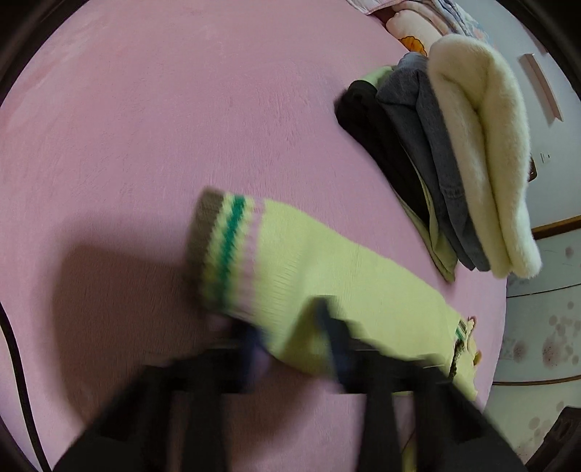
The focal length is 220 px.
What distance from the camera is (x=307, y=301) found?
10.0cm

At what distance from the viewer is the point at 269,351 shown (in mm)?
93

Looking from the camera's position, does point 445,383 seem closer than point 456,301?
Yes

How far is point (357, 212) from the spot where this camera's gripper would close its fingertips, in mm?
71

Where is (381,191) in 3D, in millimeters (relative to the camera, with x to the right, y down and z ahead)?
(70, -42, 160)

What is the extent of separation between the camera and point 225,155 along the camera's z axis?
0.318ft

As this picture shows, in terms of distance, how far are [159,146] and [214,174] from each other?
1.19 inches

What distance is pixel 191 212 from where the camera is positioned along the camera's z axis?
0.283ft

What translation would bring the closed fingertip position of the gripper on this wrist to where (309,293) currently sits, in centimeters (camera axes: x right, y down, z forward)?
(0.9, -1.3, -2.9)

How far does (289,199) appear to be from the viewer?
113mm

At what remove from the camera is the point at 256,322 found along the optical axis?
89mm

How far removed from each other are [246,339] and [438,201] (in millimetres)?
196

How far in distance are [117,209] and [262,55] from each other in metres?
0.154

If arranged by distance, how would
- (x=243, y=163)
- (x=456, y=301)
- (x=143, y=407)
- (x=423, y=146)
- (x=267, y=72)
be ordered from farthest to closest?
(x=456, y=301) > (x=423, y=146) > (x=267, y=72) > (x=243, y=163) > (x=143, y=407)

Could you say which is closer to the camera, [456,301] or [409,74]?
[409,74]

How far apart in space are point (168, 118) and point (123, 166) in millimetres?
34

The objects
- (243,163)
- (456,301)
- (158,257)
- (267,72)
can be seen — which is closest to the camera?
(158,257)

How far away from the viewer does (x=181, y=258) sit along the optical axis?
0.082 m

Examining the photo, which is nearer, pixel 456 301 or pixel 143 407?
pixel 143 407

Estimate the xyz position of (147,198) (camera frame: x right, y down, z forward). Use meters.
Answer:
(-0.058, -0.020, 0.077)

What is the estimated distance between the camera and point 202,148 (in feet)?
0.300

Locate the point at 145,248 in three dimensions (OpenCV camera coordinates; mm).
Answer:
(-57, 1, 75)

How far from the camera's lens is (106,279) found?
0.210ft

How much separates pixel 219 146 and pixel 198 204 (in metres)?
0.032

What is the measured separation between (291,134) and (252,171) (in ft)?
0.136

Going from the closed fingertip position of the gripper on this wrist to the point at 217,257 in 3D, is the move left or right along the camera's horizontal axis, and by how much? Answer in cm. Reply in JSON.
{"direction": "left", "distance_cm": 2.9}

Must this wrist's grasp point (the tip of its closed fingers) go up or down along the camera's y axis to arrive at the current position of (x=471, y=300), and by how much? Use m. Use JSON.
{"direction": "down", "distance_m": 0.050}
